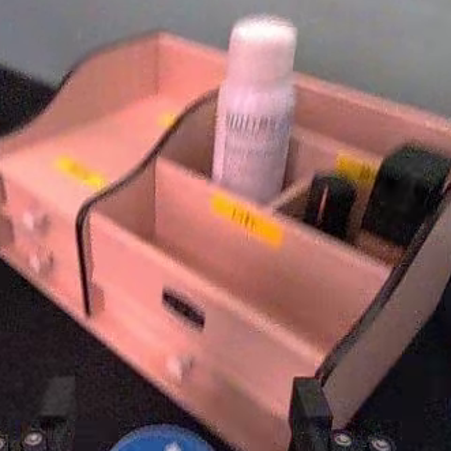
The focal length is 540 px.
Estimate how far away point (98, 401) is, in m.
0.320
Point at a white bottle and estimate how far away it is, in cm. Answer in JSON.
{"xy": [258, 93], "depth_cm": 28.8}
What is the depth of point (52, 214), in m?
0.358
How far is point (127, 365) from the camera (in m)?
0.340
